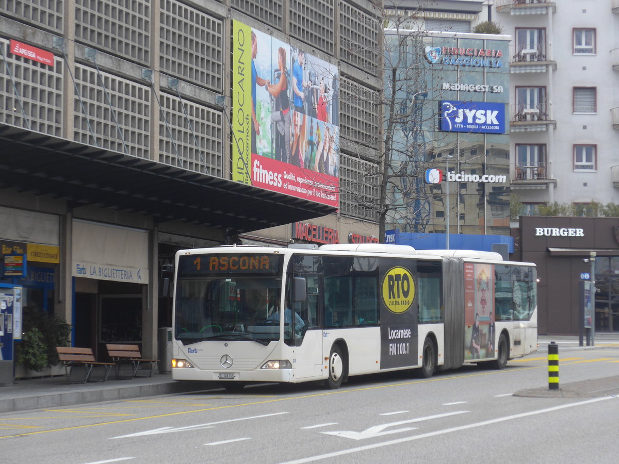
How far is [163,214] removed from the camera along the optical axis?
2428cm

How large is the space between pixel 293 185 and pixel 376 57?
31.1 feet

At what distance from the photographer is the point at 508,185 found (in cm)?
5716

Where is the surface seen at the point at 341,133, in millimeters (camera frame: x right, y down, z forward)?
(1184, -3667, 34781)

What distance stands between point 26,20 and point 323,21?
15.1m

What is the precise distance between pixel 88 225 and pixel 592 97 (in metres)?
48.0

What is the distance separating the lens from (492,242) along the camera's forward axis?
184ft

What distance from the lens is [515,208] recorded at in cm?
5953

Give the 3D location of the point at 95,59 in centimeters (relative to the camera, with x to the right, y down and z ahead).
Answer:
(-527, -424, 2291)

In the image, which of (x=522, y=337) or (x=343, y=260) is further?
(x=522, y=337)

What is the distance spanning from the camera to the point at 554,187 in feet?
204

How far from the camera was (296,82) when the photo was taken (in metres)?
31.3

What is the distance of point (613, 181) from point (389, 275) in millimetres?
44574

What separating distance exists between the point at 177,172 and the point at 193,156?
6.62 meters

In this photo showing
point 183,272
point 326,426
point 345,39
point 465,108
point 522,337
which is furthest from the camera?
point 465,108

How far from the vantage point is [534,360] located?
102ft

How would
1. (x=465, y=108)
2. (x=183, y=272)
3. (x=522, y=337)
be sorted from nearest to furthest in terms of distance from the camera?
(x=183, y=272) → (x=522, y=337) → (x=465, y=108)

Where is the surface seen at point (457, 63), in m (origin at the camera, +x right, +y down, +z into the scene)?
(9.00, -10.26, 56.75)

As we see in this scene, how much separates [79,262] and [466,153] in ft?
125

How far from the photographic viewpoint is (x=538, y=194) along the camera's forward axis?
205 ft

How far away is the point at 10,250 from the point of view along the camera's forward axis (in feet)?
66.2

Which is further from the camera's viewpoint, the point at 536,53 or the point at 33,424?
the point at 536,53

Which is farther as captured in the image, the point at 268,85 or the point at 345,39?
the point at 345,39
